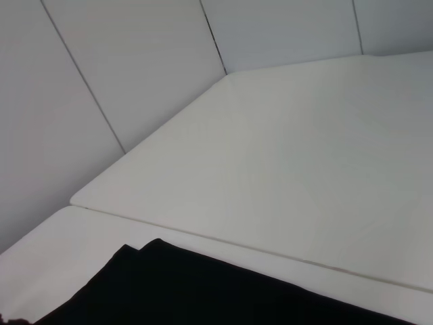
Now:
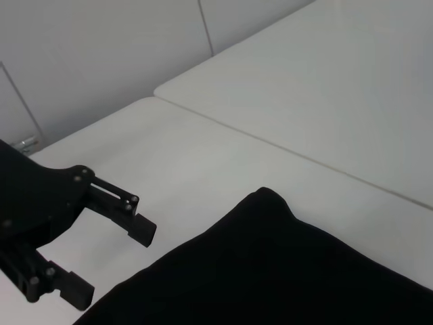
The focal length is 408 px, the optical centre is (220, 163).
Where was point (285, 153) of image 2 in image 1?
[197, 238]
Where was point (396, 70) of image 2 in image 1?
[282, 141]
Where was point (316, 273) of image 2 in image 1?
out of view
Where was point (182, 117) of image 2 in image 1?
[98, 222]
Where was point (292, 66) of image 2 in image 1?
[196, 152]
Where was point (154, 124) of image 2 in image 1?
[71, 236]
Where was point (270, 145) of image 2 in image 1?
[182, 234]
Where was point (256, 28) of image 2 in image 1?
[162, 121]
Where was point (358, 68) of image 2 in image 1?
[251, 144]
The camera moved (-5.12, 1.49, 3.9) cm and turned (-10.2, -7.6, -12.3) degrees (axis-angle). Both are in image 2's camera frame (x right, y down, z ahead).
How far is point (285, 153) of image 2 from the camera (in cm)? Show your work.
Same point in image 1: (197, 238)
Lens distortion: small
Without the rotation = (197, 238) rotated by (10.2, 7.6, 12.3) degrees = (243, 164)
Disparity in x = 243 − 285 = -42 px
Pixels from centre = 243 − 220 = 23 px
Depth = (focal length × move right − pixels from centre × move ahead) / disparity = (408 × (-5.12) − 23 × 3.9) / (-42) = (-2088.96 − 89.7) / (-42) = -2178.66 / (-42) = 51.9 cm
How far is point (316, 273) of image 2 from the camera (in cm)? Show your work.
Same point in image 1: out of view, so can't triangulate
Estimated depth ≈ 36.2 cm
